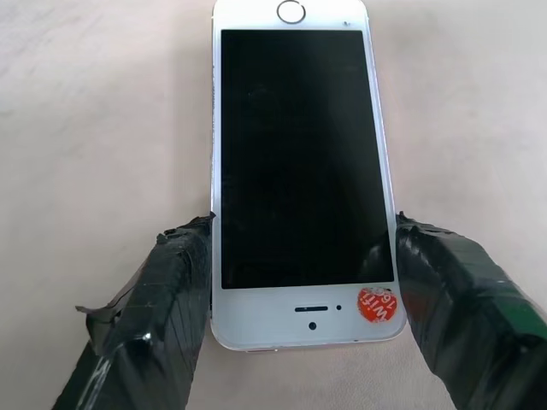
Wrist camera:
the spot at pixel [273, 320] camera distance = 93 millimeters
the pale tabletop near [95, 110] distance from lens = 118 millimeters
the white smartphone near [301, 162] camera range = 105 millimeters
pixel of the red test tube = no red test tube in this image
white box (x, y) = not in view
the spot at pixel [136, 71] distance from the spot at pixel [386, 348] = 127 millimeters
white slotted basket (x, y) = not in the image
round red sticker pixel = [378, 304]
